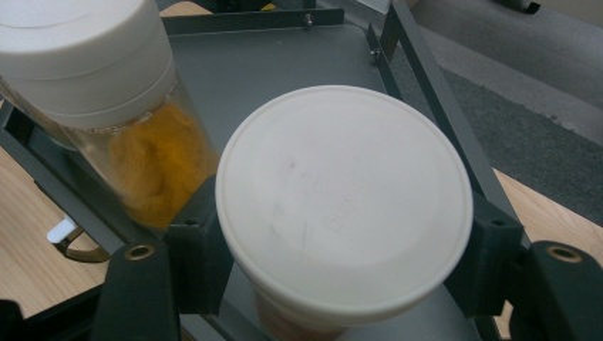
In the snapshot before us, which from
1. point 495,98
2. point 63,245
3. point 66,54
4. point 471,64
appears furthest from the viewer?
point 471,64

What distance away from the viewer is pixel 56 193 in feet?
0.59

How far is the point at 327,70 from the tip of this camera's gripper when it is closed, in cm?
16.7

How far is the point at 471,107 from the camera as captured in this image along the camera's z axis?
46.84 inches

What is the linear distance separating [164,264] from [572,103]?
1617mm

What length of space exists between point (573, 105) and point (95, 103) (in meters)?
1.60

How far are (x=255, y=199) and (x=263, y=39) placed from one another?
24.4 centimetres

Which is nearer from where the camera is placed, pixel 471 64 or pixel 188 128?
pixel 188 128

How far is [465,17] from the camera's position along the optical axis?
1.49 m

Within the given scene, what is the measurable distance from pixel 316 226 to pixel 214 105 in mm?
198

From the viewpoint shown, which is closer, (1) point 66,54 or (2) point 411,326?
(1) point 66,54

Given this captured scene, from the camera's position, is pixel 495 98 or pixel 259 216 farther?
pixel 495 98

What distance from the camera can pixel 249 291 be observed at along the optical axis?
173mm

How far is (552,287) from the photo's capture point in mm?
54

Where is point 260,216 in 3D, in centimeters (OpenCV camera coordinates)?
(-0.8, 0.9, 6.1)

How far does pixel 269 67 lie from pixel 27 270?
0.29 m

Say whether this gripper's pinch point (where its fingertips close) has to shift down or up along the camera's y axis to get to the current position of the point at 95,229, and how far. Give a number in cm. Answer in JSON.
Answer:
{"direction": "down", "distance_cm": 2.6}

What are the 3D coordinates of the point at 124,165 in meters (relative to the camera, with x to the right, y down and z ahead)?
(-0.074, -0.002, 0.129)

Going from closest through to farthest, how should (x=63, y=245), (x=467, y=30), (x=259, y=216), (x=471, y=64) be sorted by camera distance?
(x=259, y=216)
(x=63, y=245)
(x=471, y=64)
(x=467, y=30)

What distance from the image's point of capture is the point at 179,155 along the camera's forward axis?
141mm

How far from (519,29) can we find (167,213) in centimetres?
183.1

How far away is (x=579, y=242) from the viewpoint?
318 millimetres

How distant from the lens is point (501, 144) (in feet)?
3.62

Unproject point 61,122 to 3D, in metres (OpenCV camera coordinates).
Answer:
(-0.082, -0.016, 0.106)

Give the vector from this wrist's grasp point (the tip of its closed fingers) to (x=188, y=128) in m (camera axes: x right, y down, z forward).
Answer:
(-0.060, -0.026, 0.028)

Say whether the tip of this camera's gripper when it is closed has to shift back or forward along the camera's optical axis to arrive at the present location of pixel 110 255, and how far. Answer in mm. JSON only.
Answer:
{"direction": "forward", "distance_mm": 51}

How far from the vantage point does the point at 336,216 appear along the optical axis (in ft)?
0.20
